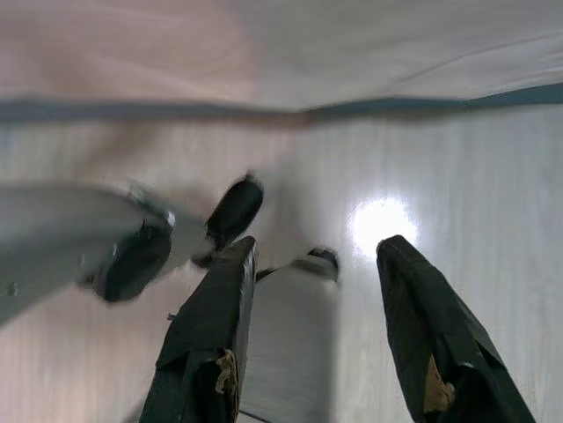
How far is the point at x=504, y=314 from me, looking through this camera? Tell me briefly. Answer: The camera sees the point at x=504, y=314 at a depth of 579 mm.
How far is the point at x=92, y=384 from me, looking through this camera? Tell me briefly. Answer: The camera sees the point at x=92, y=384 at a depth of 700 mm.
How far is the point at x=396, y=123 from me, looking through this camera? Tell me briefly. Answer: The camera sees the point at x=396, y=123 at a depth of 600 mm.
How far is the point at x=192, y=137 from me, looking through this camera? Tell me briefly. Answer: The camera sees the point at x=192, y=137 at a depth of 657 mm.
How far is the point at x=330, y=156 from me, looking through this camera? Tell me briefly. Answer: The camera sees the point at x=330, y=156 at a depth of 616 mm.
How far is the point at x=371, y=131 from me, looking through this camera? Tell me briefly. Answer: The camera sees the point at x=371, y=131 at a depth of 606 mm.
